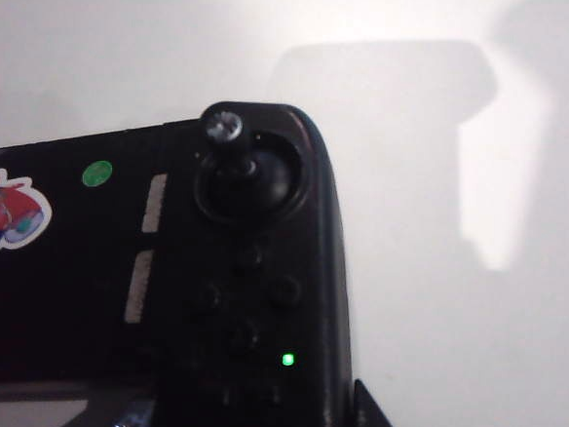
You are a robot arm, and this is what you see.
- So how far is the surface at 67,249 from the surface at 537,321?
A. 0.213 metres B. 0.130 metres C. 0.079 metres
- B
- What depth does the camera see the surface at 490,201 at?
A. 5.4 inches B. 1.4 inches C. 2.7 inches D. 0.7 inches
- A
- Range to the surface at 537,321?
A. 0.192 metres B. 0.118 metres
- B
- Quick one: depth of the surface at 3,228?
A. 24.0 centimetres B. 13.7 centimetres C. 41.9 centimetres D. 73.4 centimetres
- B
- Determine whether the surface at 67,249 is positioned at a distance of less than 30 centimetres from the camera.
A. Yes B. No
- A
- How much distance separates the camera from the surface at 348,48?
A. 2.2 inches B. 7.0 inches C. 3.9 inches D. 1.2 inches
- B
